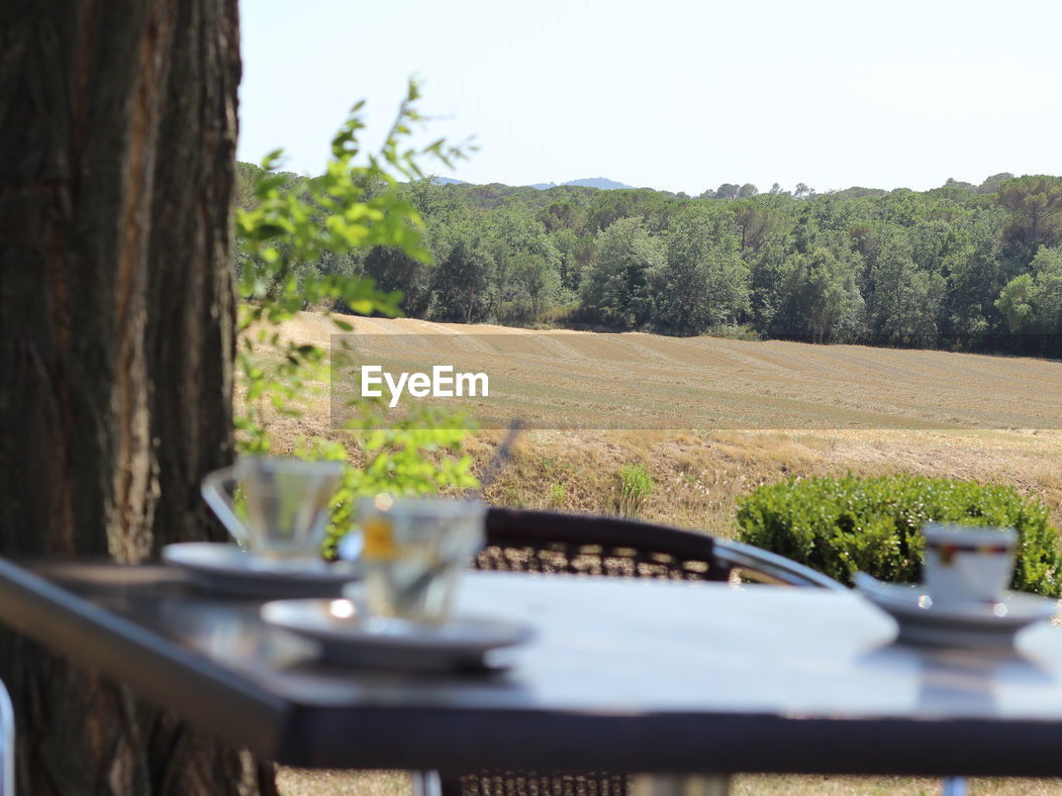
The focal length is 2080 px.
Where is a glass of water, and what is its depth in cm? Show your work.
Position in the image: (416, 554)
Endpoints: (379, 615), (449, 499)
Apparent size = sqrt((449 - 379)^2 + (615 - 499)^2) = 135 px
Physical size ≈ 7.1 cm
Distance = focal length * physical size / apparent size = 2080 * 7.1 / 135 = 109.4 cm
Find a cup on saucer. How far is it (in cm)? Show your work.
Position in the image: (275, 504)
Endpoints: (201, 492), (329, 515)
Apparent size = sqrt((329 - 201)^2 + (515 - 492)^2) = 130 px
Physical size ≈ 7.8 cm
Distance = focal length * physical size / apparent size = 2080 * 7.8 / 130 = 124.8 cm
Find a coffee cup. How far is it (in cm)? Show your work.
Position in the image: (967, 562)
Endpoints: (925, 566), (1014, 558)
Apparent size = sqrt((1014 - 925)^2 + (566 - 558)^2) = 89 px
Physical size ≈ 5.6 cm
Distance = focal length * physical size / apparent size = 2080 * 5.6 / 89 = 130.9 cm
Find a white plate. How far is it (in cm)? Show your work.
Position in the image: (394, 636)
Endpoints: (260, 615), (528, 639)
Apparent size = sqrt((528 - 260)^2 + (639 - 615)^2) = 269 px
Physical size ≈ 13.8 cm
Distance = focal length * physical size / apparent size = 2080 * 13.8 / 269 = 106.7 cm
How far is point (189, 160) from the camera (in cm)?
172.1
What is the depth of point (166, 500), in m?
1.727
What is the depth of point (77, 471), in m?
1.611
